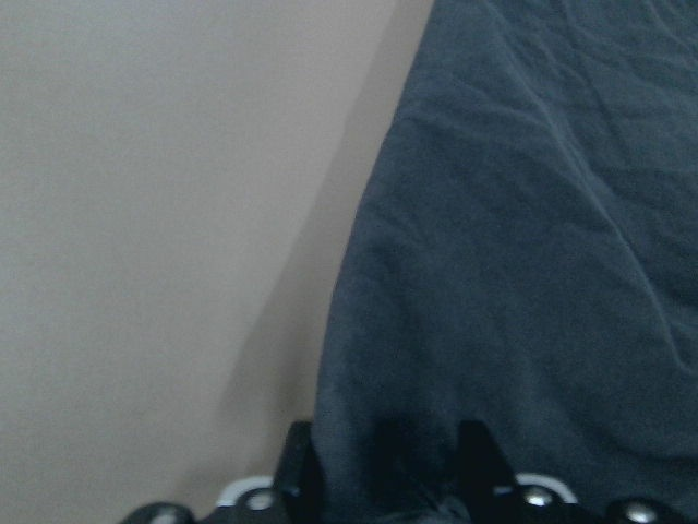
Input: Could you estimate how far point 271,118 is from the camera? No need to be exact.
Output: roughly 19 cm
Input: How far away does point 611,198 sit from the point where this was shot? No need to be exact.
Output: roughly 25 cm
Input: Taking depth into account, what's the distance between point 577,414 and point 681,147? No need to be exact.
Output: roughly 17 cm
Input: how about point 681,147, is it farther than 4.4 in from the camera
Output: yes
